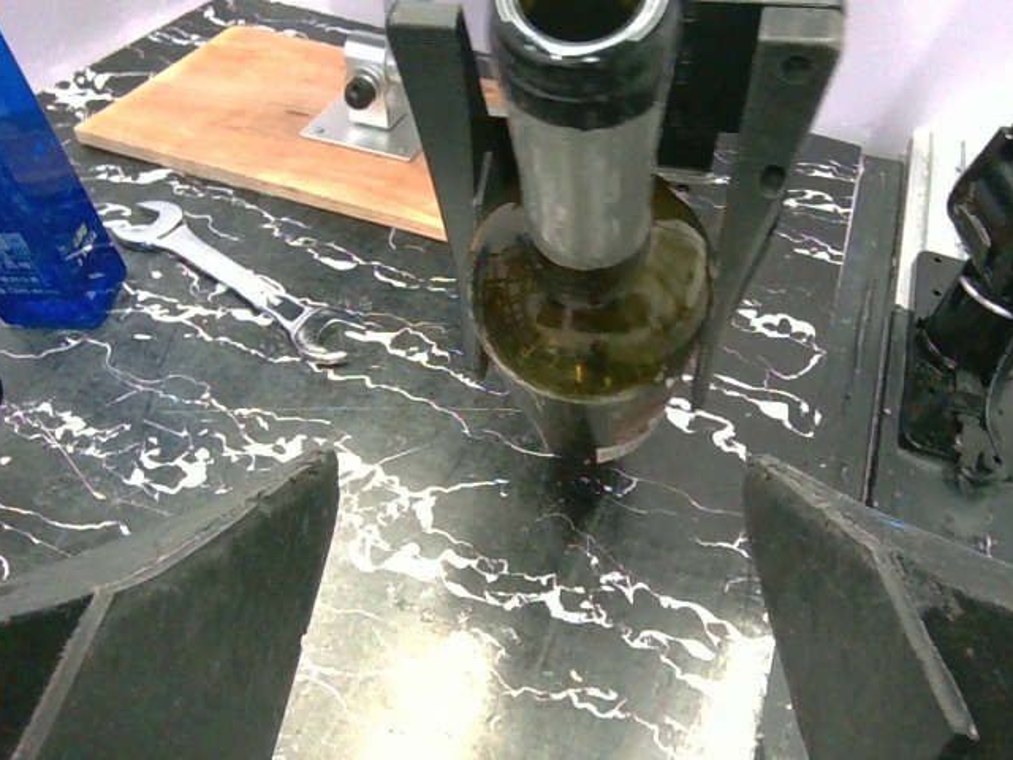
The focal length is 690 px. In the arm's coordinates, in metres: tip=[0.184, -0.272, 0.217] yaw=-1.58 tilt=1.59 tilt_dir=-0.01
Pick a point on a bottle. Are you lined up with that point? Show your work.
Bottle: pixel (592, 252)
Spot straight below the gripper: (515, 724)
Gap right in the image ≈ 0.011 m
Gap up in the image ≈ 0.041 m
Image right, in the arm's axes = (cos(yaw), sin(yaw)) = (cos(-1.58), sin(-1.58)) = (-0.009, -1.000)
Image up, in the arm's axes = (-sin(yaw), cos(yaw)) = (1.000, -0.009)
Move = gap right · image right + gap up · image up = 0.011 · (-0.009, -1.000) + 0.041 · (1.000, -0.009) = (0.041, -0.011) m
Target = tip + move = (0.184, -0.272) + (0.041, -0.011) = (0.225, -0.283) m
Length of the move = √(0.041² + (-0.011)²) = 0.042 m
Lined up (within 0.02 m)? 0.042 ≥ 0.02, so no
